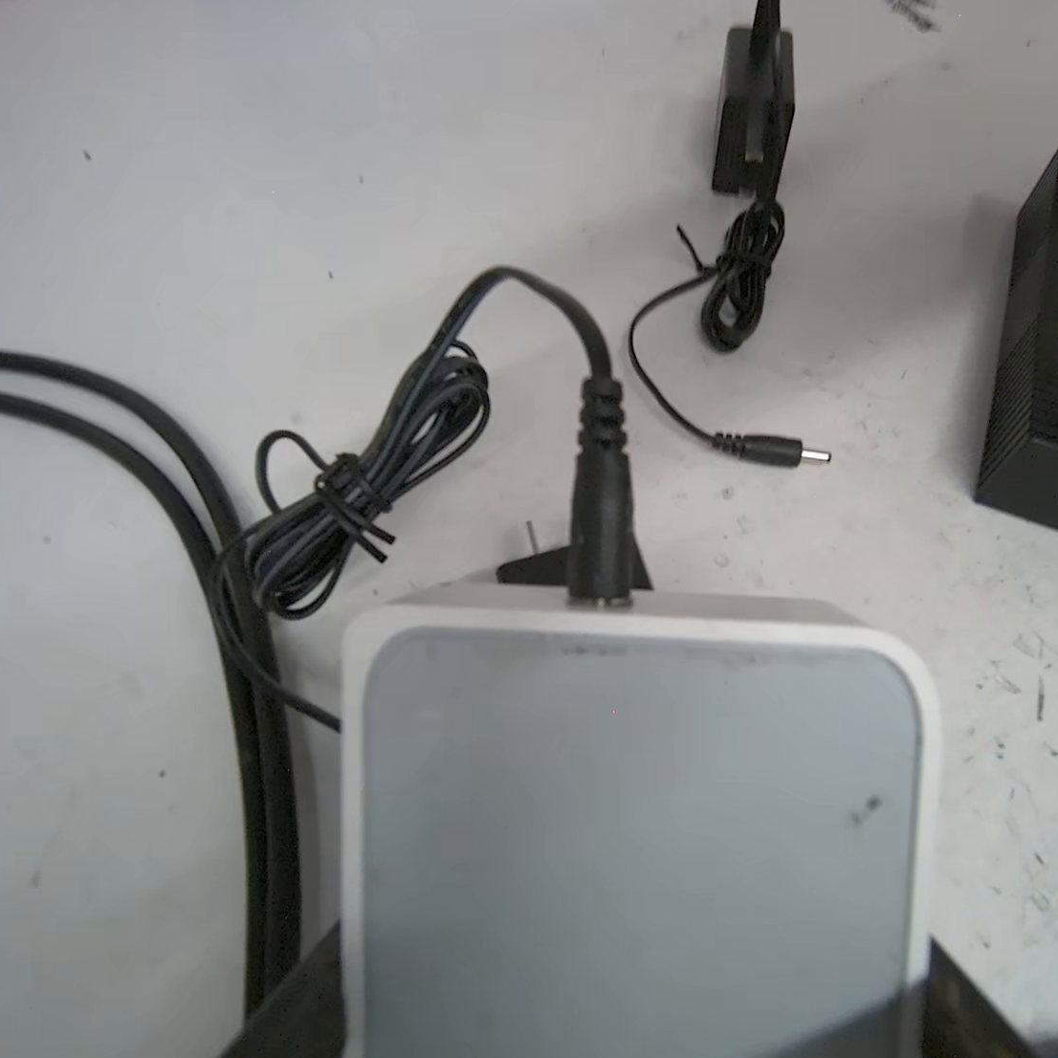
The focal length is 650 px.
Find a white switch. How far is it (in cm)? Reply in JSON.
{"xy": [641, 844], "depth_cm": 7.4}
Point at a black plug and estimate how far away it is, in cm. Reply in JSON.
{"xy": [603, 499], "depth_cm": 8.4}
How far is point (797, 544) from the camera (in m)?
0.185
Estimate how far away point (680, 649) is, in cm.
7.3
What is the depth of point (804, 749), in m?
0.073
